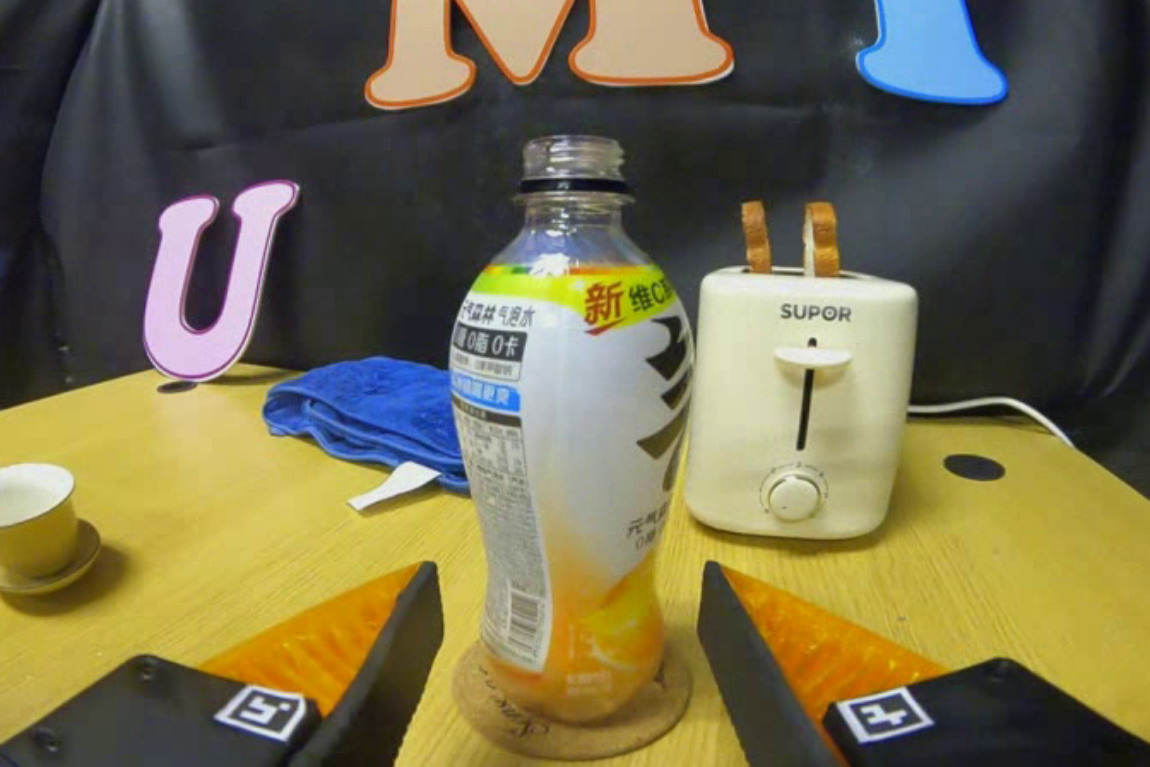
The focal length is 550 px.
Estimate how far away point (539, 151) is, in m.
0.11
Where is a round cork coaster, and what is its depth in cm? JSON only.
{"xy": [524, 733], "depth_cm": 13.8}
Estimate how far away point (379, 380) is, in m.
0.47
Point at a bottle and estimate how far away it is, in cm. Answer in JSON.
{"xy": [570, 331], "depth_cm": 10.1}
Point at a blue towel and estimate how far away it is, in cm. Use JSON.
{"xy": [365, 403], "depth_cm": 40.7}
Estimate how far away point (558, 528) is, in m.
0.11
